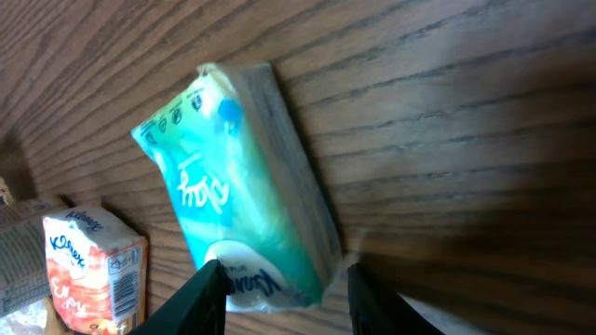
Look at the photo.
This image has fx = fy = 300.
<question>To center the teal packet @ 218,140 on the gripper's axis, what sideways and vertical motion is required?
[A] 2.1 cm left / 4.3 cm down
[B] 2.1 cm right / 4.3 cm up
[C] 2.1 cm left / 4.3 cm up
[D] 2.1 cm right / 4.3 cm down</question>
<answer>[C] 2.1 cm left / 4.3 cm up</answer>
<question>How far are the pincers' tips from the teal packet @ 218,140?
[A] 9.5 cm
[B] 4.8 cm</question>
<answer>[B] 4.8 cm</answer>
